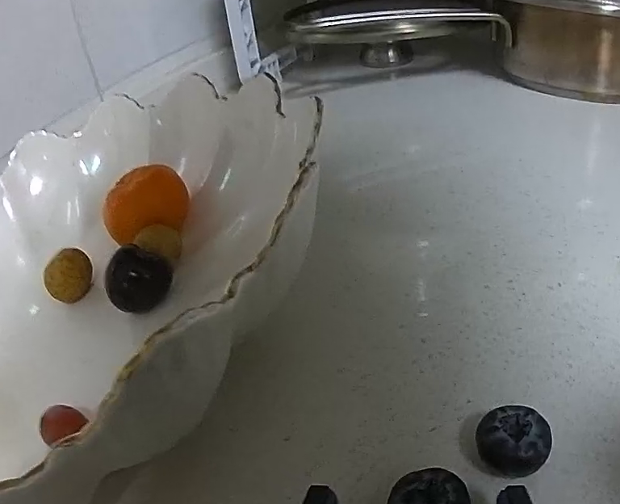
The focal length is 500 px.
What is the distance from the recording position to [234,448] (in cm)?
15.4

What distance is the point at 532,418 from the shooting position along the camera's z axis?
12.4 centimetres

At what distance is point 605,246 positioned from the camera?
0.198 metres

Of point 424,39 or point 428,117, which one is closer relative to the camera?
point 428,117

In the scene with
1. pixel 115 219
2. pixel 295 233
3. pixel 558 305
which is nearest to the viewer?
pixel 295 233

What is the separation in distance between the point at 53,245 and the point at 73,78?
0.511 feet

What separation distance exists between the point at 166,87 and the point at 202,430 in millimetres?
343

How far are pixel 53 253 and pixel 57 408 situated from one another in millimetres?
147

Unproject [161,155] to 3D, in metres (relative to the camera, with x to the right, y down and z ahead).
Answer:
(-0.087, -0.059, 0.280)

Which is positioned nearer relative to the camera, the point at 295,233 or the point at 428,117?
the point at 295,233

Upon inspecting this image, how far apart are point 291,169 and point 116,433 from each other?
0.116m

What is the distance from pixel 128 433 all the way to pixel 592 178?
0.260 metres

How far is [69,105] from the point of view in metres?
0.355

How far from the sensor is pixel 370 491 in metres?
0.131

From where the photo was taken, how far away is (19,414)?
18.2 centimetres

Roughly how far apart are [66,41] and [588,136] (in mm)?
389

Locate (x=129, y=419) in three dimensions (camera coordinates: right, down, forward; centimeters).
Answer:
(-4.2, 3.4, 10.1)

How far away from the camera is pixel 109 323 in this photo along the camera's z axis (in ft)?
0.696

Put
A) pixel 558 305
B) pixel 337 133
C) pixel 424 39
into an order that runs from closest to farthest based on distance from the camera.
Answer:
pixel 558 305, pixel 337 133, pixel 424 39

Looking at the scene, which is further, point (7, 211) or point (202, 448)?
point (7, 211)

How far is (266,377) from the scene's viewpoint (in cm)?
17.5

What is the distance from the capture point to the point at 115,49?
37.9 centimetres

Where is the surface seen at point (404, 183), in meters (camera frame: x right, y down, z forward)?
(0.050, -0.038, 0.268)
